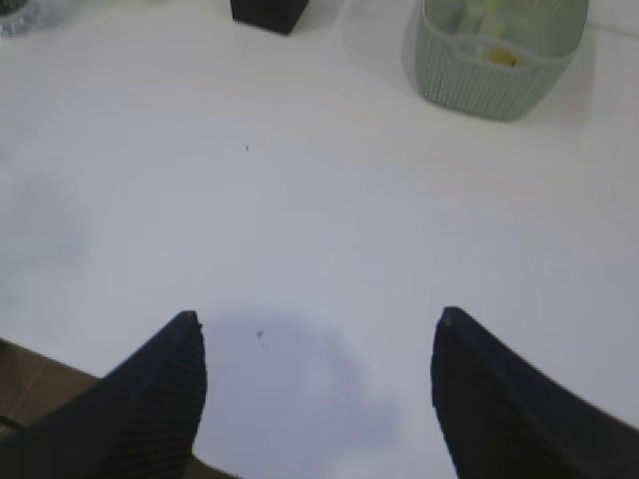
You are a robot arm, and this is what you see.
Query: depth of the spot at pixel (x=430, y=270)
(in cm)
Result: I'd estimate 42.9 cm.
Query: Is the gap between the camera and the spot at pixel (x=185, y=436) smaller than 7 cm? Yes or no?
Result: No.
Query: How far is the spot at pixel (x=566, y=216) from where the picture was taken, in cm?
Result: Its depth is about 46.2 cm.
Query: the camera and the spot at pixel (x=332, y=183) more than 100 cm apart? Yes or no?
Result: No.
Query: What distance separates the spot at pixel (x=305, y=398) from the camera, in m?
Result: Roughly 0.370 m.
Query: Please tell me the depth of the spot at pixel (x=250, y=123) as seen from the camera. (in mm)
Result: Maybe 511 mm.
